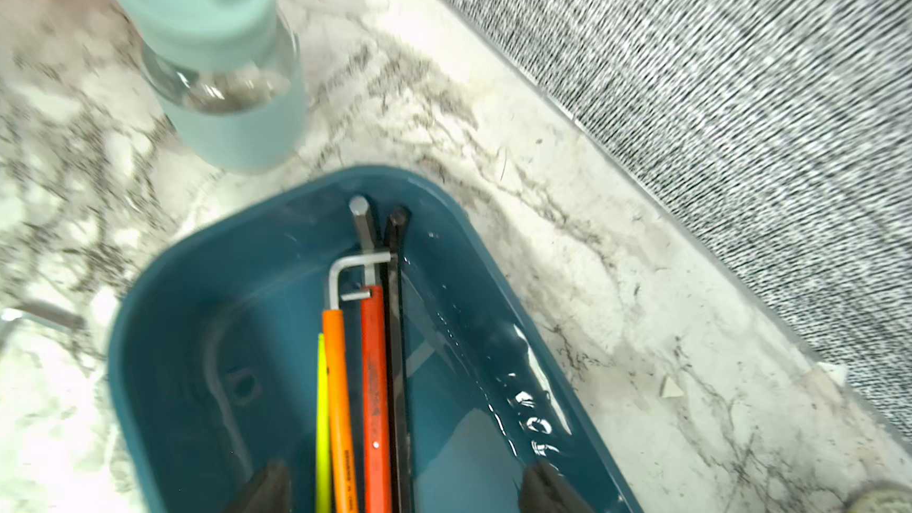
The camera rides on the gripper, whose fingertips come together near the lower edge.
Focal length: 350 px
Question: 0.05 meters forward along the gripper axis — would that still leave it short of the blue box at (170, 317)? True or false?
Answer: True.

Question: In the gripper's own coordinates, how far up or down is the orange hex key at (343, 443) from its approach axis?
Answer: 0.065 meters down.

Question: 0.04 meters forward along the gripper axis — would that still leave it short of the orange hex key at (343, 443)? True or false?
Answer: True.

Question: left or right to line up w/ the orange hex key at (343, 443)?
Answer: Left.

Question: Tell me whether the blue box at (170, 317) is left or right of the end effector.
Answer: Left.

